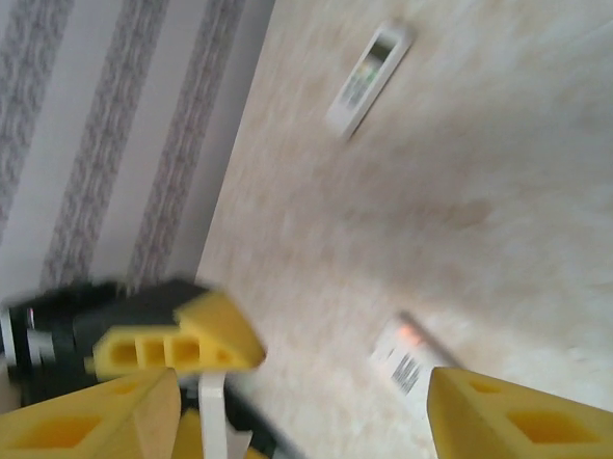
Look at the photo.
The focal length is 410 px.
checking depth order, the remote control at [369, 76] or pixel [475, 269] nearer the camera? pixel [475, 269]
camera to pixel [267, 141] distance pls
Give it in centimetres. approximately 66.0 centimetres
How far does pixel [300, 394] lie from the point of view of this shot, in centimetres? approximately 45.4 centimetres
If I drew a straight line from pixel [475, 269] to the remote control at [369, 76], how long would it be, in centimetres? approximately 25.9 centimetres
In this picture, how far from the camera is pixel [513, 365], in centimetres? approximately 28.9 centimetres
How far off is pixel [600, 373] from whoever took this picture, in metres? approximately 0.249 metres
